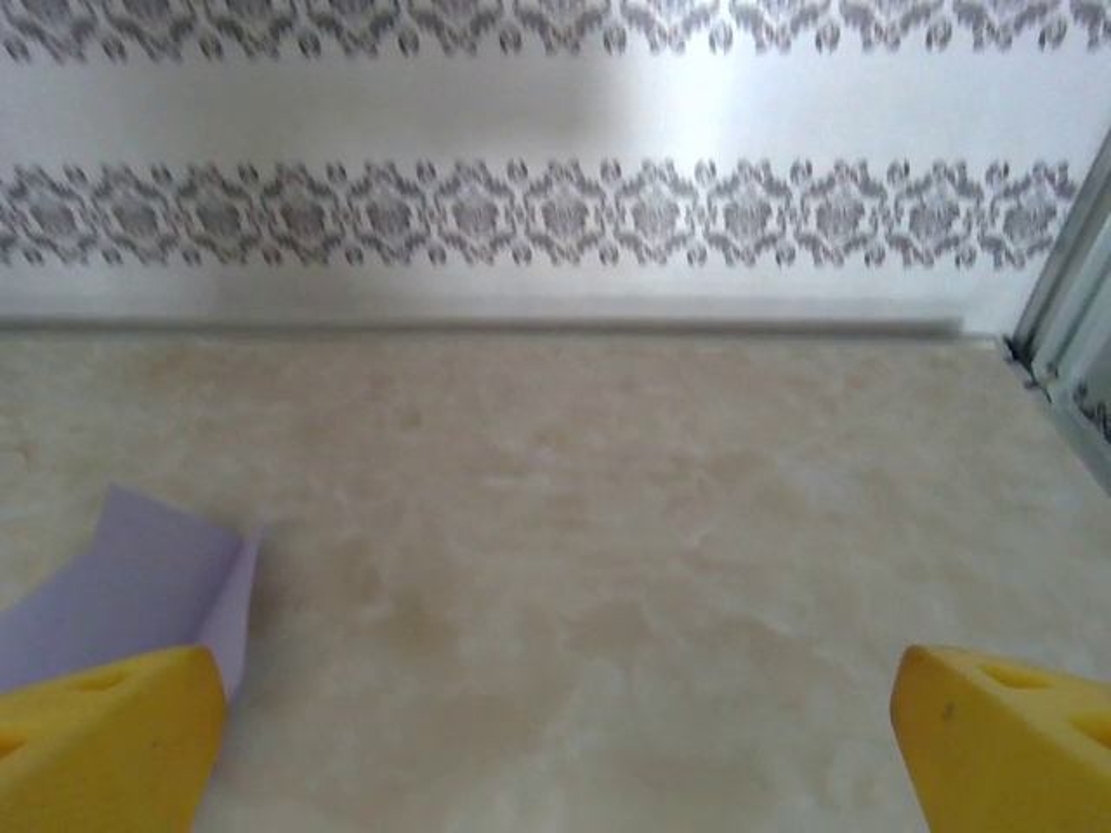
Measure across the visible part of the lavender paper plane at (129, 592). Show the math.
Physical size ≈ 9.0 cm
Edge pixels: (34, 590), (249, 595)
Size in pixels = sqrt((249 - 34)^2 + (595 - 590)^2) = 215 px
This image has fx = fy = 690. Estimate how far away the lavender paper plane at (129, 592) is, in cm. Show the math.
Depth = focal length * physical size / size in pixels = 690 * 9.0 / 215 = 28.9 cm
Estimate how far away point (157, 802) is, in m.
0.080
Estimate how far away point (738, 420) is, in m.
0.397
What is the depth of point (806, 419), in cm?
39.7
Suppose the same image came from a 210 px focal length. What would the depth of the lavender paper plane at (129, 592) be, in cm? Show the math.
Depth = focal length * physical size / size in pixels = 210 * 9.0 / 215 = 8.8 cm
